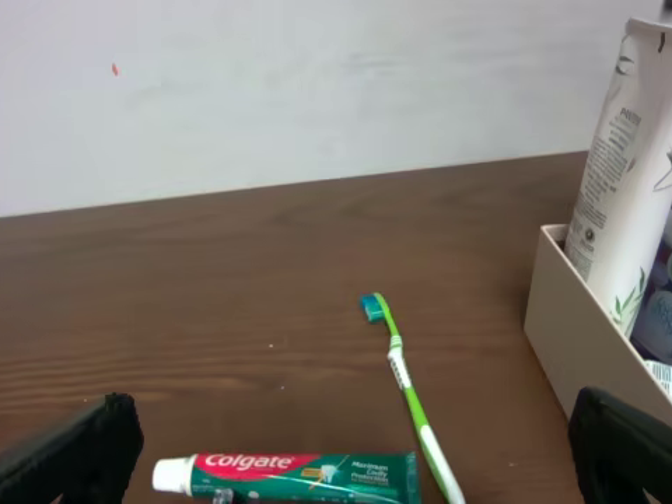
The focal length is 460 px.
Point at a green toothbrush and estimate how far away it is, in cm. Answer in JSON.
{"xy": [375, 307], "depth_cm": 37.5}
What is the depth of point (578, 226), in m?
0.26
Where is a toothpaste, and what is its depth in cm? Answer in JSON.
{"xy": [326, 478], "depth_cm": 24.3}
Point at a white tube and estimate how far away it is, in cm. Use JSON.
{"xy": [665, 60], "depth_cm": 20.6}
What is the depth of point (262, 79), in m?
0.55
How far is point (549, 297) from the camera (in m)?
0.29
